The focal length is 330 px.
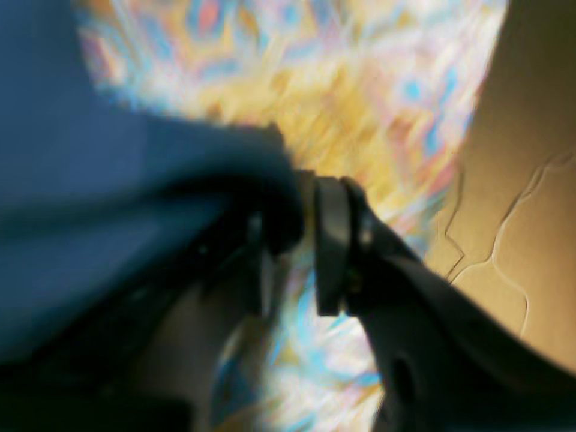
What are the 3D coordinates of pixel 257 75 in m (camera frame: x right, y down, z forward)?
(-0.014, -0.064, 0.150)

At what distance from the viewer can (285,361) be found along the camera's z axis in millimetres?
160

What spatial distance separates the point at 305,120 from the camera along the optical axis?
0.157 m

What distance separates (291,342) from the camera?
0.160m

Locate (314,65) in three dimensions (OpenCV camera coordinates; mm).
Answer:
(13, -72, 156)

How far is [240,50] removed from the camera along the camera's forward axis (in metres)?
0.147

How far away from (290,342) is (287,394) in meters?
0.027

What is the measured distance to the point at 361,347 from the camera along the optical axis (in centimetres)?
17.1

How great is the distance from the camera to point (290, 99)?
155 mm

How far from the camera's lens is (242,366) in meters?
0.155

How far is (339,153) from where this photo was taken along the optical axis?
0.164 meters

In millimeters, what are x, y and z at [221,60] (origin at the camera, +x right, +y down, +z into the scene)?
(-29, -68, 145)

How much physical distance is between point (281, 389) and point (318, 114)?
137mm

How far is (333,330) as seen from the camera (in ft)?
0.544
